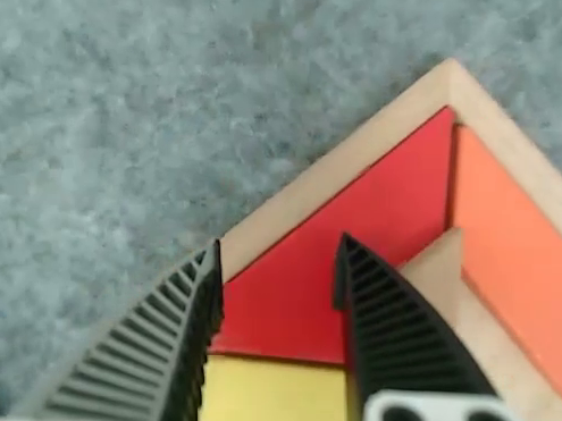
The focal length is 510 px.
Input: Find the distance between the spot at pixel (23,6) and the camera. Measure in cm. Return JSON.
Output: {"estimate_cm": 14.6}
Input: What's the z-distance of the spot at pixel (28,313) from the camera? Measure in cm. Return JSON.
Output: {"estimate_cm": 14.0}
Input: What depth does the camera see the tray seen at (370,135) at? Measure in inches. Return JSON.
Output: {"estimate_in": 5.3}
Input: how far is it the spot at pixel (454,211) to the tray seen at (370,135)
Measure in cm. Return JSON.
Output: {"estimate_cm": 2.9}
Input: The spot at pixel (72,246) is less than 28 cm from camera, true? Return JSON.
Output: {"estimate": true}
